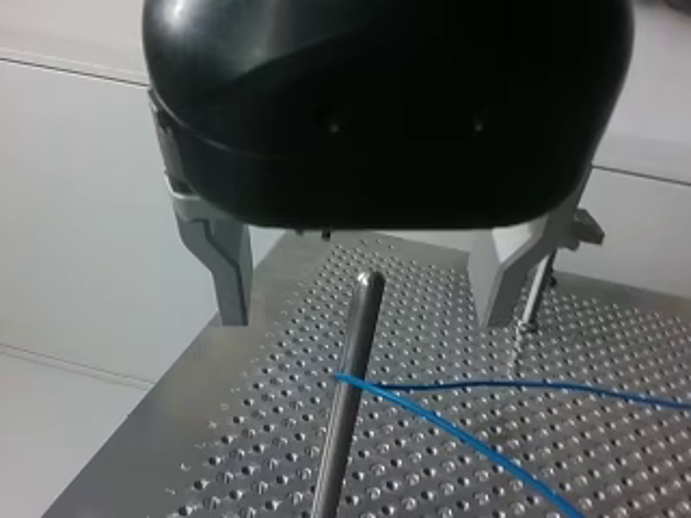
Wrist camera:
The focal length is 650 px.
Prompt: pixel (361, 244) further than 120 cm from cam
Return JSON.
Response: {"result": false}

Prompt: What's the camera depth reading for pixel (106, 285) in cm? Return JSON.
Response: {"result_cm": 140.9}

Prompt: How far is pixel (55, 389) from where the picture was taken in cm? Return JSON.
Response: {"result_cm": 145.1}

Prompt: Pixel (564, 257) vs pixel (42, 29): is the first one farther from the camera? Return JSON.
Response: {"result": false}

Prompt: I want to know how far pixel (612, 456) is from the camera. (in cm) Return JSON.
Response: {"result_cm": 43.1}

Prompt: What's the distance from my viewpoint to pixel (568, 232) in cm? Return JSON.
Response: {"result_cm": 50.8}

